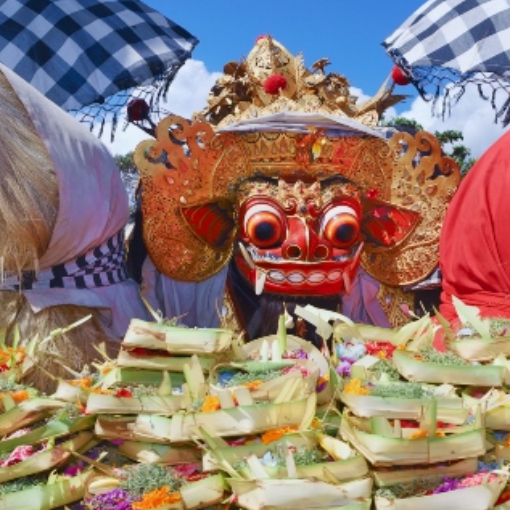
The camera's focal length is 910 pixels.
the barong mask @ (x=293, y=184) est. width (m):
0.7
the golden crown actual length (m):
0.5
the barong mask @ (x=293, y=184) depth estimate (m):
2.1
